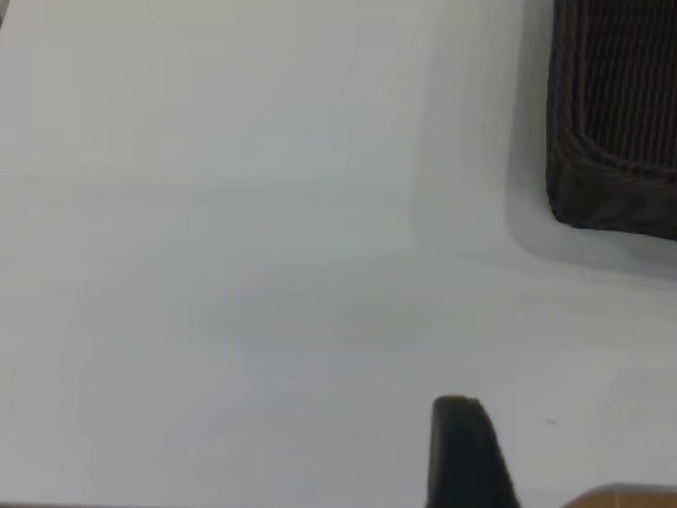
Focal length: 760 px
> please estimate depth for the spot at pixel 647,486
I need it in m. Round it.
0.46
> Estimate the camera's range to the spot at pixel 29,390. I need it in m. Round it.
0.48
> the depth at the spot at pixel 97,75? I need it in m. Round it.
0.60
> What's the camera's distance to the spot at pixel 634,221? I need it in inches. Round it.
20
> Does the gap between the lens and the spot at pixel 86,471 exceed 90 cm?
no
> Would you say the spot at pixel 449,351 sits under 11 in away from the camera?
no
